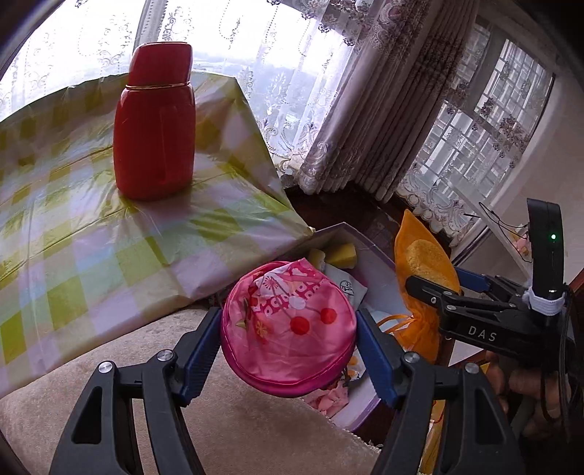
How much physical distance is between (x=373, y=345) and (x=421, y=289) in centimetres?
10.5

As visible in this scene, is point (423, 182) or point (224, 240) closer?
point (224, 240)

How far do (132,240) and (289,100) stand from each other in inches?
40.54

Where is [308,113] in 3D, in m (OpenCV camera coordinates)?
(0.115, -0.783, 1.095)

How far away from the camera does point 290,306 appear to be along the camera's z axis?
0.10 m

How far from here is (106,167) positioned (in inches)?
11.86

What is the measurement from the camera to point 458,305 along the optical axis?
11.9 centimetres

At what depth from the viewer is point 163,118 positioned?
19.7cm

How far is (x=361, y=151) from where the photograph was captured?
133.1 centimetres

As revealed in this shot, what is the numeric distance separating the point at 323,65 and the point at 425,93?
82.0 centimetres

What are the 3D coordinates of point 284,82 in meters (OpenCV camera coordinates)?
(-0.013, -0.771, 0.810)

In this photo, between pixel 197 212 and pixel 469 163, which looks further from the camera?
pixel 469 163

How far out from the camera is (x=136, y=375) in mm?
61

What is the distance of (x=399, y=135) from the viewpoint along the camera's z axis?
134.5 cm

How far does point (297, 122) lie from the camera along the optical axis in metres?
1.11

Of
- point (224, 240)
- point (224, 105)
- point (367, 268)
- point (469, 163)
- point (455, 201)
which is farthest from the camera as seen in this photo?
point (455, 201)

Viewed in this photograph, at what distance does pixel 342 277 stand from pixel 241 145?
0.30m

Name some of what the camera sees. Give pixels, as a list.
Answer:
- green-and-white checked plastic cover (91, 255)
